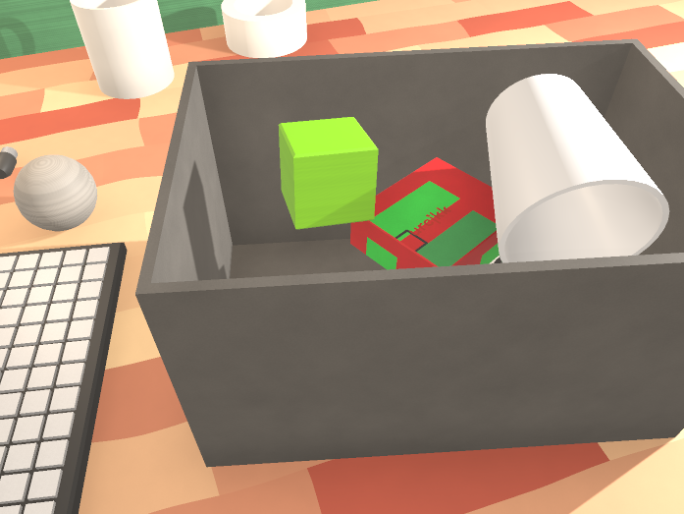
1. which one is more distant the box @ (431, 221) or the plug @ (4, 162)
The plug
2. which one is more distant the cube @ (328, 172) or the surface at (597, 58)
The surface at (597, 58)
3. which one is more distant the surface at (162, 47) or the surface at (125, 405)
The surface at (162, 47)
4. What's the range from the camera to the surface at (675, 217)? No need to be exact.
Approximately 0.35 meters
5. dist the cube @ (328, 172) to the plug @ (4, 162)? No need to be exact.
Approximately 0.41 meters
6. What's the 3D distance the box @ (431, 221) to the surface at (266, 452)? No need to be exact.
Approximately 0.17 meters
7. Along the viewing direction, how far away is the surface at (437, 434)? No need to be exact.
Approximately 0.35 meters
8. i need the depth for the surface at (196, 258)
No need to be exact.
Approximately 0.34 meters
